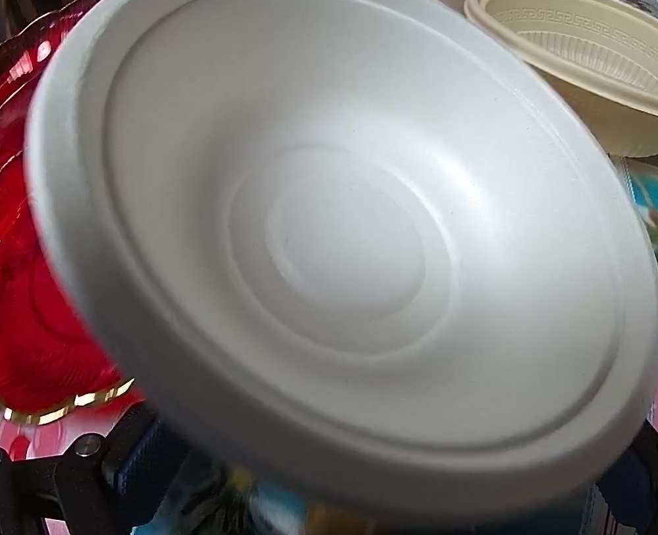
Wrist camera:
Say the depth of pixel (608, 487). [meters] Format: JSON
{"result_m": 0.065}
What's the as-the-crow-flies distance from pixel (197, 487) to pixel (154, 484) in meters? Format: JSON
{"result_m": 0.038}
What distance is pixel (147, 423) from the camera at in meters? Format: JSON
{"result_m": 0.081}
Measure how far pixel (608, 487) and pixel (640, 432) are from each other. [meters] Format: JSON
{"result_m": 0.015}
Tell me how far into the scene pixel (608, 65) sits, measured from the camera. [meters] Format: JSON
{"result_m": 0.195}
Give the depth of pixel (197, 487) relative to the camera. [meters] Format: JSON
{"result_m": 0.109}
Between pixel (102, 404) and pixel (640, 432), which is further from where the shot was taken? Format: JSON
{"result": "pixel (102, 404)"}
